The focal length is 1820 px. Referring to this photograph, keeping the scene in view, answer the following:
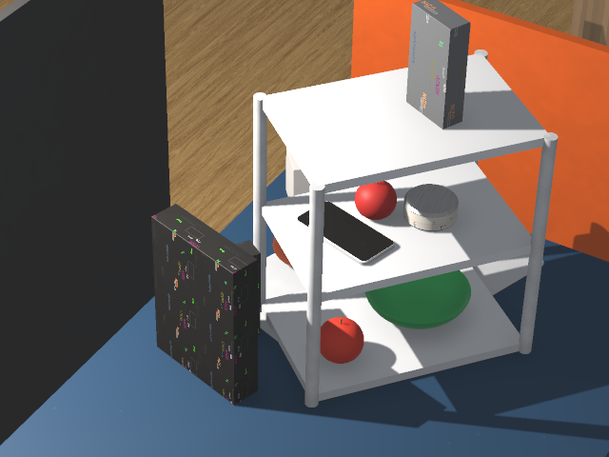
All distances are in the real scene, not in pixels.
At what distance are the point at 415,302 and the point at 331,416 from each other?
0.29 m

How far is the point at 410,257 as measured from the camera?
277.8 centimetres

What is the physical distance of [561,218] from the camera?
3.39 meters

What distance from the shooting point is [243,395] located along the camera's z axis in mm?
2834

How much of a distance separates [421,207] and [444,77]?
0.26m

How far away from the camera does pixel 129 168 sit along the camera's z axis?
345.9cm

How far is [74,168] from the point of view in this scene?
3284 mm

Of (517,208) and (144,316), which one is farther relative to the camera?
(517,208)

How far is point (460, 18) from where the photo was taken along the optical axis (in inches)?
102.87

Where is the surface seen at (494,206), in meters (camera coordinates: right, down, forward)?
(0.300, -0.035, 2.884)

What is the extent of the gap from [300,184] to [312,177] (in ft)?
1.93

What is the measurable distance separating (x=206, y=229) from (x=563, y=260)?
0.71 m

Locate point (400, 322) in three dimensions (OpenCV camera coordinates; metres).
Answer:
(0.152, 0.149, 2.906)

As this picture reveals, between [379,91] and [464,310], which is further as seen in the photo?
[464,310]

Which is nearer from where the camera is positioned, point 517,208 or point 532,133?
point 532,133

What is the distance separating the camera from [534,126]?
8.879 feet

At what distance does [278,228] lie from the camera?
9.286 feet
